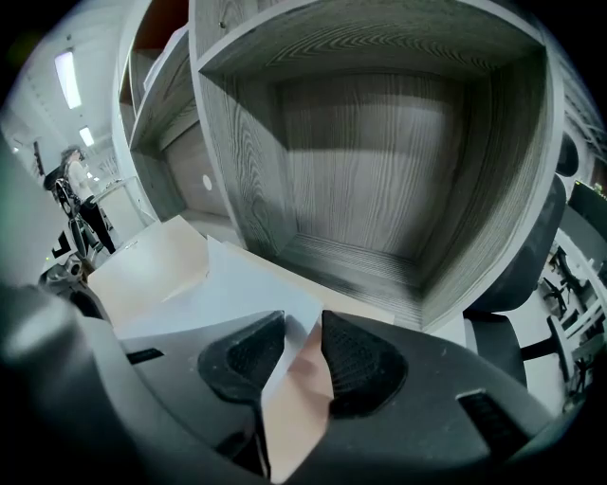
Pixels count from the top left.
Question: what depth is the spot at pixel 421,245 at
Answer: 0.197 m.

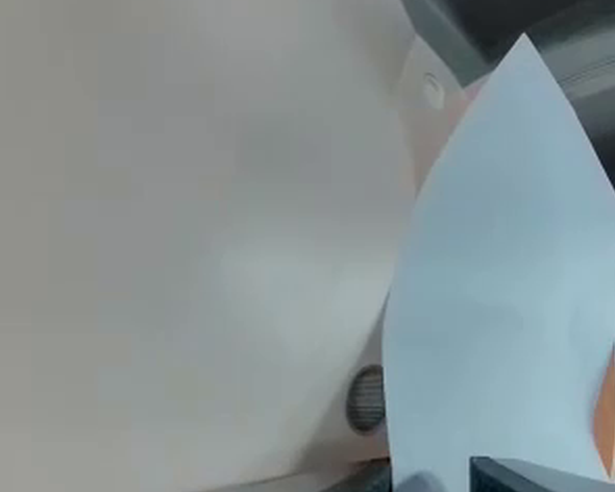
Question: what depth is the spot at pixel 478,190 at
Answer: 0.166 m.

